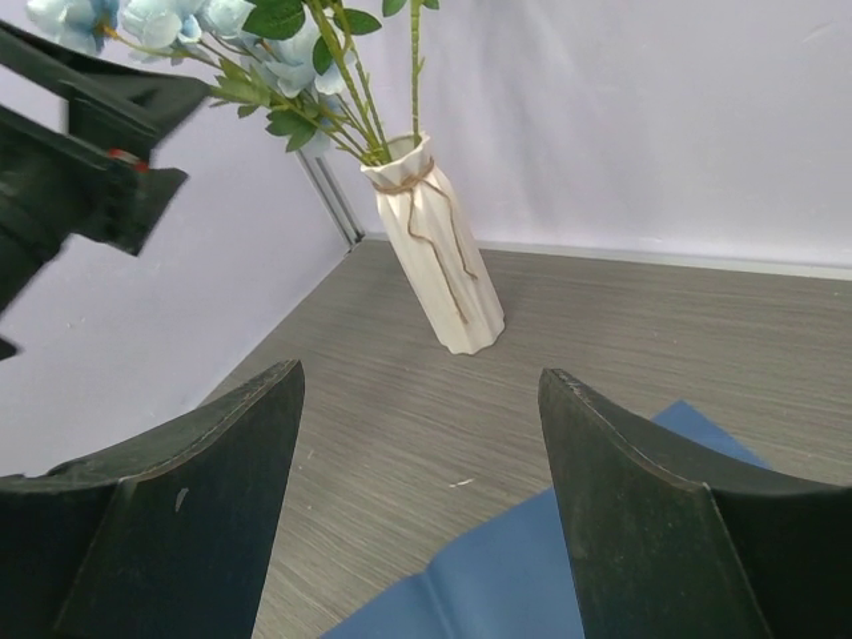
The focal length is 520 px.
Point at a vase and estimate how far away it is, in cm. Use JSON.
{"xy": [438, 252], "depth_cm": 50.3}
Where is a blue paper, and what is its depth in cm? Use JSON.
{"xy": [533, 571], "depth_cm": 39.1}
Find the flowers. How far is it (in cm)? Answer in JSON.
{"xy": [288, 53], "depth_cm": 35.8}
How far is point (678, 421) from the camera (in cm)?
43.7
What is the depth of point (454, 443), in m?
0.509
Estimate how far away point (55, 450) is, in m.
0.654
